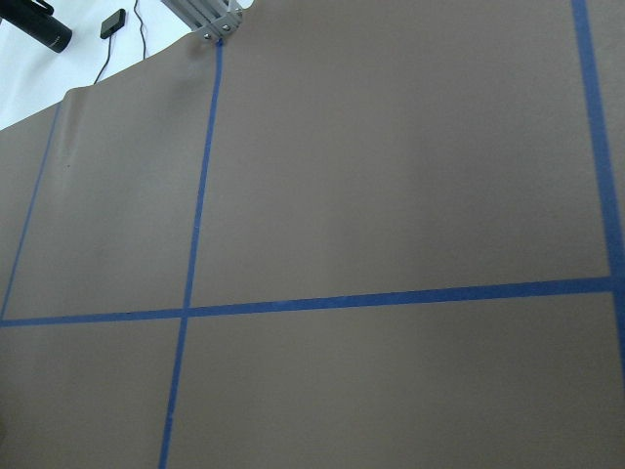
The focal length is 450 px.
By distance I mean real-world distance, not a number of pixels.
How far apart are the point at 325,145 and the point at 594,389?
0.304 m

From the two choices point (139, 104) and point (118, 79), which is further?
point (118, 79)

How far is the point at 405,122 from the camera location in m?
0.414

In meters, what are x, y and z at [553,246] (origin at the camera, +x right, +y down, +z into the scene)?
(0.170, 0.010, 0.319)

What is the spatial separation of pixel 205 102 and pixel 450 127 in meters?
0.330

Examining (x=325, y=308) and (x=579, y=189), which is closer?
(x=579, y=189)

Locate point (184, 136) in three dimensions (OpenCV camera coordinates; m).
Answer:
(-0.167, -0.125, 0.585)

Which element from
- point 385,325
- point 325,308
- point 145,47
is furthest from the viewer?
point 145,47

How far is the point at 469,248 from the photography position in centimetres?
34.9

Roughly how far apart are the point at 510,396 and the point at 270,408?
0.658ft

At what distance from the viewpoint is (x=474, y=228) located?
1.156 feet

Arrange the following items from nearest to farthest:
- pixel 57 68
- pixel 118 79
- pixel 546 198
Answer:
pixel 546 198, pixel 118 79, pixel 57 68

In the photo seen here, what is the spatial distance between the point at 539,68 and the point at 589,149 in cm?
8.3

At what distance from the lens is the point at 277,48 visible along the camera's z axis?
1.769 ft

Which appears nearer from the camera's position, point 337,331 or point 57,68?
point 337,331

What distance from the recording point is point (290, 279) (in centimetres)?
42.9

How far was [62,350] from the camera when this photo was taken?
0.583 metres

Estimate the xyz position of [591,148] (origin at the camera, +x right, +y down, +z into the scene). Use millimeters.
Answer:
(201, -61, 325)

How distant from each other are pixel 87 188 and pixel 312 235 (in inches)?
16.52

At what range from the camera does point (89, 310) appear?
57.8 centimetres

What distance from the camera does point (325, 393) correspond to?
0.375 meters

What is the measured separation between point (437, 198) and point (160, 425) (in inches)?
13.86

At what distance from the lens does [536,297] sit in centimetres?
31.4
